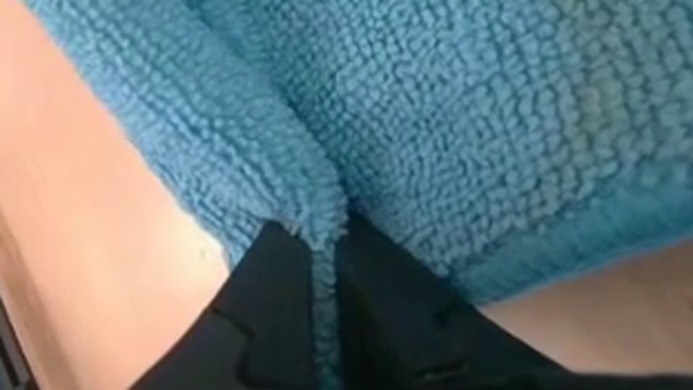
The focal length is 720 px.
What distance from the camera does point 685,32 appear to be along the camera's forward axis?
0.09 meters

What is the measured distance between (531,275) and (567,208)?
0.035 feet

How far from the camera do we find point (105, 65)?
0.11 metres

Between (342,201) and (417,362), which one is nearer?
(417,362)

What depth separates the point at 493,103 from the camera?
3.90 inches

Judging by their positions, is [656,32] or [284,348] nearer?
[284,348]

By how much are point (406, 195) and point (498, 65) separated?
0.02m

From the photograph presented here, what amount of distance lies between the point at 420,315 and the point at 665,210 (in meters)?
0.04

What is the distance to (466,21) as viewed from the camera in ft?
0.32

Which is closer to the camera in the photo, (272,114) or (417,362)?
(417,362)

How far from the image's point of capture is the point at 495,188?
0.10 m

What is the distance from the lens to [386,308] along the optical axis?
7.7 cm

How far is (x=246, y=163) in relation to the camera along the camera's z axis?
0.348ft

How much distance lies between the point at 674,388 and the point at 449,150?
0.214 feet

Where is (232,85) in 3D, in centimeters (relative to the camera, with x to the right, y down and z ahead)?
(-1.8, -1.7, 10.9)

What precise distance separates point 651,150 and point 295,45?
0.167 ft

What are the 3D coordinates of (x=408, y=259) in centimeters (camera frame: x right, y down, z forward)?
(0.7, 0.7, 9.0)

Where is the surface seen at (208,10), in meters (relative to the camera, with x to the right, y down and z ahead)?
(-0.023, -0.030, 0.115)

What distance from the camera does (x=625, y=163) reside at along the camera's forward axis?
0.09m

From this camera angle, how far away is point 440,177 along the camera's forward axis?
0.10m

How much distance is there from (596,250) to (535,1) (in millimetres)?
33
